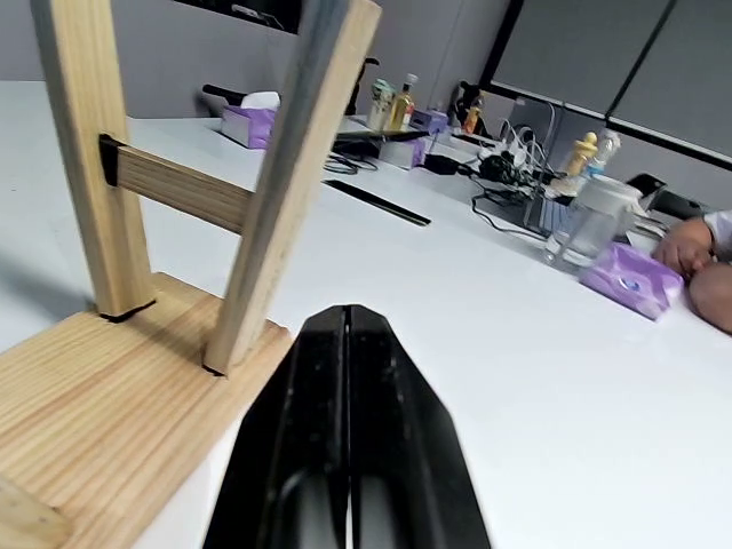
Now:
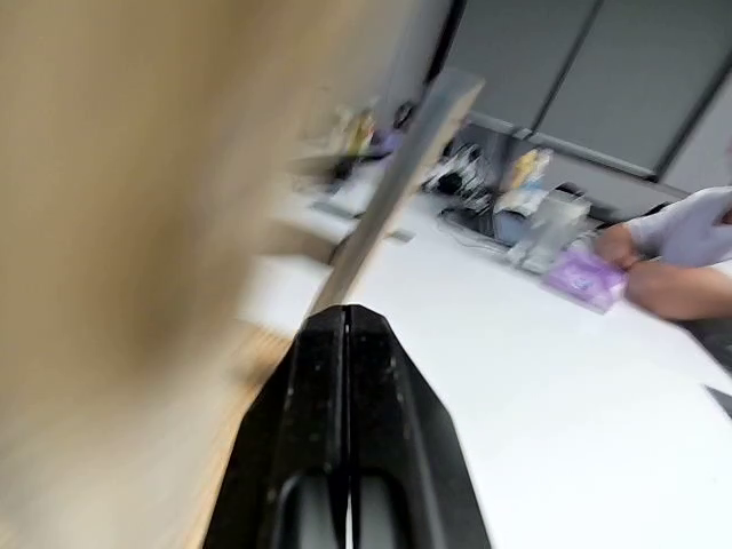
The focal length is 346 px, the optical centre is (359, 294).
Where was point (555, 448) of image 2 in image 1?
[541, 476]
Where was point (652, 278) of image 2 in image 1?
[721, 284]
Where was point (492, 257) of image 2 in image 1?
[525, 249]
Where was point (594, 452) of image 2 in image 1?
[594, 487]
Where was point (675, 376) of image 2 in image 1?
[729, 404]
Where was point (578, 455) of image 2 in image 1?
[570, 488]
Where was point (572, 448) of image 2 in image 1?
[565, 479]
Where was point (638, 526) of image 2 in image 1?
out of view
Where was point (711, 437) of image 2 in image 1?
out of view
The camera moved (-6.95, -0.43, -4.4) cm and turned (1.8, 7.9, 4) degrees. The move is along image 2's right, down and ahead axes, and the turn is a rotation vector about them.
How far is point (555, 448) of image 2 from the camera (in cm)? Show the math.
Match in image 1: (541, 476)
Lens distortion: small
Without the rotation = (541, 476) rotated by (-1.8, -7.9, -4) degrees = (498, 467)
Parallax in x = 498 - 555 = -57 px
Pixels from centre = 498 - 359 = 139 px
Depth = (focal length · move right - pixels from centre · move ahead) / parallax = (346 · (-6.95) - 139 · (-4.4)) / (-57) = (-2404.7 - (-611.6)) / (-57) = -1793.1 / (-57) = 31.5 cm
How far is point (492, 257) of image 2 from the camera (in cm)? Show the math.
Match in image 1: (525, 249)
Lens distortion: small
Without the rotation = (525, 249) rotated by (-1.8, -7.9, -4) degrees = (466, 253)
Parallax in x = 466 - 492 = -26 px
Pixels from centre = 466 - 359 = 107 px
Depth = (focal length · move right - pixels from centre · move ahead) / parallax = (346 · (-6.95) - 107 · (-4.4)) / (-26) = (-2404.7 - (-470.8)) / (-26) = -1933.9 / (-26) = 74.4 cm
